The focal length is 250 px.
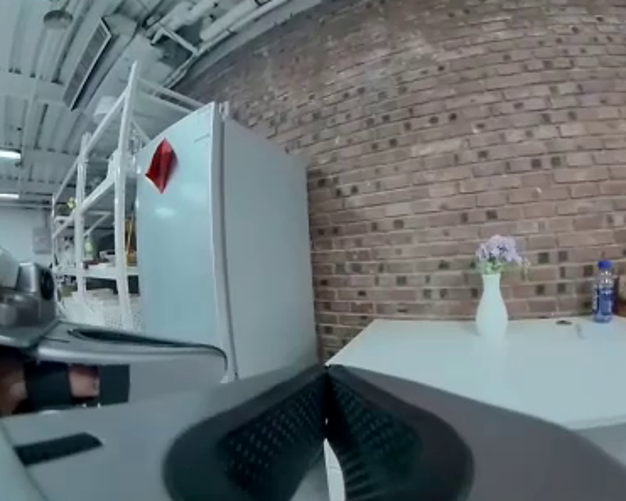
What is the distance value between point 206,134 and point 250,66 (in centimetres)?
115.0

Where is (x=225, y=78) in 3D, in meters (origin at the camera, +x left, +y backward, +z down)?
(0.642, -1.571, -1.219)

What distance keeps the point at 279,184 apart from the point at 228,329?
56.4 centimetres

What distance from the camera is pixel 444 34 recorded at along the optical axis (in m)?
0.833

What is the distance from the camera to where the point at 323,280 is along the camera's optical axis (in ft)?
3.923

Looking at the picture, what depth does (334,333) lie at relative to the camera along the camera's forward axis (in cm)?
117.2

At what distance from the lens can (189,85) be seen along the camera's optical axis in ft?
5.950

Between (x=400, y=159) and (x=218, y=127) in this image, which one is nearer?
(x=218, y=127)

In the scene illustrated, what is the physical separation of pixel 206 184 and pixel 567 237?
121.4 centimetres

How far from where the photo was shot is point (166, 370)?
0.354ft

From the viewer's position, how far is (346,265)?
112.9 centimetres

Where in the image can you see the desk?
[589, 361]

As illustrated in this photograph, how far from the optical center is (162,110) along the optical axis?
117.6 cm

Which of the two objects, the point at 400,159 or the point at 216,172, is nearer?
the point at 216,172

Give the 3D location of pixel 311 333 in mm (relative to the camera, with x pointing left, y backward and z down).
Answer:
(10, -1125, 373)

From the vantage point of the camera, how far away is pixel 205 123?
689mm

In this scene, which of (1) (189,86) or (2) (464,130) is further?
(1) (189,86)

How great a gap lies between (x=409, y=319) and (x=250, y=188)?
31.33 inches
